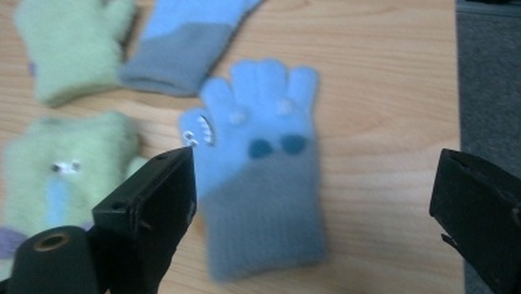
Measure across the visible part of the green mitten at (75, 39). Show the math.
True size ≈ 7.3 cm
Opposite edges: (28, 52), (130, 24)
Size in pixels = √((130 - 28)² + (52 - 24)²) = 106 px
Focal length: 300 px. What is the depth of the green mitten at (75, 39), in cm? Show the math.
Depth = focal length · true size / size in pixels = 300 · 7.3 / 106 = 20.7 cm
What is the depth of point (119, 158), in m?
0.16
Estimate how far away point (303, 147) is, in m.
0.16
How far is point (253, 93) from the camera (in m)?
0.19
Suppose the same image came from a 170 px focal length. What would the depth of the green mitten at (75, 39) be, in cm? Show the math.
Depth = focal length · true size / size in pixels = 170 · 7.3 / 106 = 11.7 cm
